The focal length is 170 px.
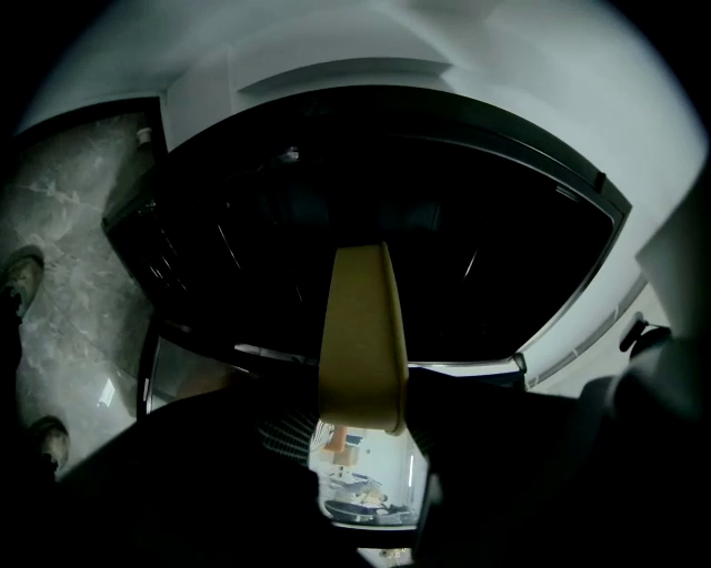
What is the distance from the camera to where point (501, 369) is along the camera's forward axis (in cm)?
25.9

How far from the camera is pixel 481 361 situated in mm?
268

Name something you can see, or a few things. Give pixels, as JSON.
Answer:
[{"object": "container", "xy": [361, 338]}]
